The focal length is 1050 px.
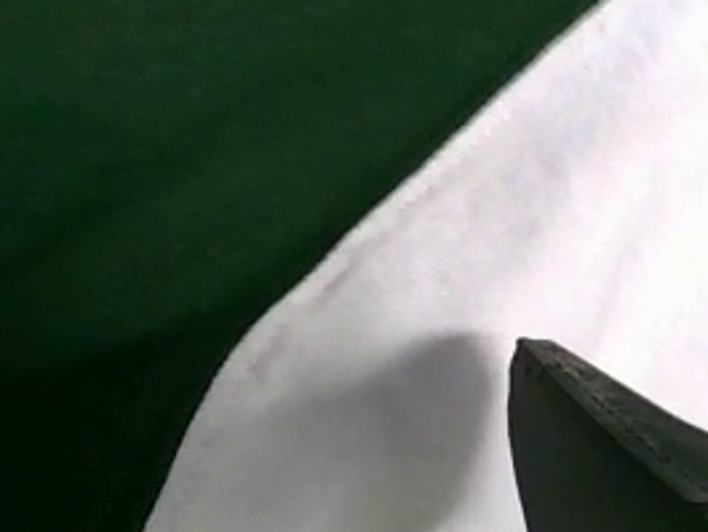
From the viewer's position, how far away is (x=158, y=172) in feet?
0.500

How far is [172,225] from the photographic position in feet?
0.509

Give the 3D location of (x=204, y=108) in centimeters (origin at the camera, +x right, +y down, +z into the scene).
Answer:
(-2.2, -2.3, 15.4)

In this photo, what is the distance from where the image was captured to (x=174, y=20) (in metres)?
0.151

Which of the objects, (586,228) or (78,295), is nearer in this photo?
(78,295)

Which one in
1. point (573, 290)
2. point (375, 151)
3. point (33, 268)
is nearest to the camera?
point (33, 268)

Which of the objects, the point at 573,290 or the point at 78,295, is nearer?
the point at 78,295

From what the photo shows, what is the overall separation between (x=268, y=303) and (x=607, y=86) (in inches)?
2.94

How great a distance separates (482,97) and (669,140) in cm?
4.3

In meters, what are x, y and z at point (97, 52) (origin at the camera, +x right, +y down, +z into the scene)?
(-0.036, -0.030, 0.146)

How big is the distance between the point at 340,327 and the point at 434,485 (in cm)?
3.3

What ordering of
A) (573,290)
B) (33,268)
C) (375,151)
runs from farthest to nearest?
1. (573,290)
2. (375,151)
3. (33,268)

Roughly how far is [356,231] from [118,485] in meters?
0.055

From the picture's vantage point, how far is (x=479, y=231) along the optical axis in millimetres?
181

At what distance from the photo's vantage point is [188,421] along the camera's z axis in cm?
16.1

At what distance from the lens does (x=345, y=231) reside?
17.0 cm

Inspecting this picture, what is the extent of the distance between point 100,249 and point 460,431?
7.0cm

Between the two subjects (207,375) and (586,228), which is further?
(586,228)

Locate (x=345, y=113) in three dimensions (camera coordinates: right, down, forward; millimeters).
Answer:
(-1, -24, 168)

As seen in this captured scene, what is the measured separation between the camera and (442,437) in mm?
181

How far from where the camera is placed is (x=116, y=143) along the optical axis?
0.486 ft

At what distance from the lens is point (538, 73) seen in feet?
0.606
